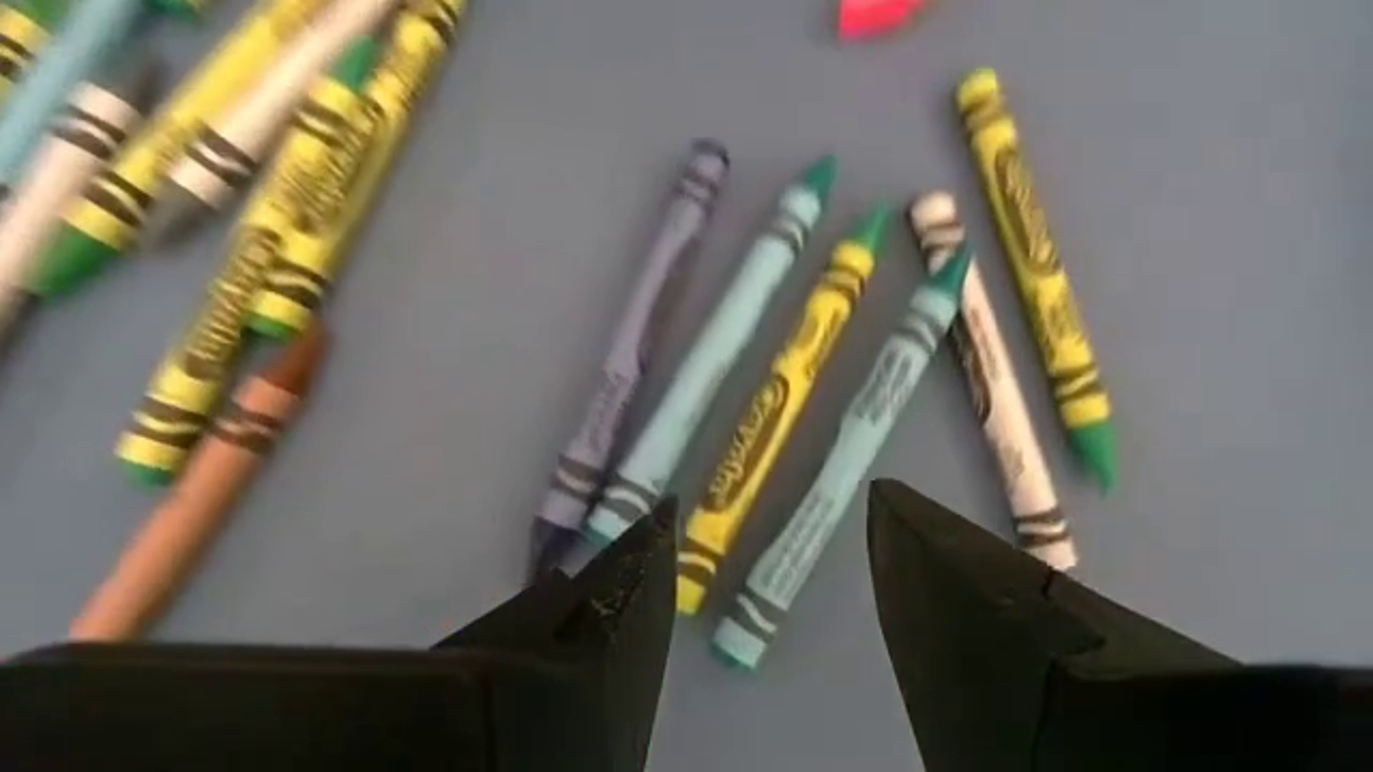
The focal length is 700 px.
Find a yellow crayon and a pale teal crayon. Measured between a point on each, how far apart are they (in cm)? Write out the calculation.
Yellow crayon: pixel (1032, 254), depth ≈ 14.2 cm
Pale teal crayon: pixel (745, 631), depth ≈ 12.5 cm
Gap in the image plane ≈ 9.4 cm
Depth gap = 14.2 - 12.5 = 1.7 cm
Straight-line distance = √(gap in the image plane² + depth gap²) = √(9.4² + 1.7²) = 9.6 cm
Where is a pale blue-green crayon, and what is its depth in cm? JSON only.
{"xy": [39, 95], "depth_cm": 12.4}
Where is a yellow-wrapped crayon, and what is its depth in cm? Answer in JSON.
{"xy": [331, 202], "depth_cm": 12.8}
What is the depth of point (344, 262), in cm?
13.2
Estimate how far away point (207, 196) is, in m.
0.126
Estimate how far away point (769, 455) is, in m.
0.129
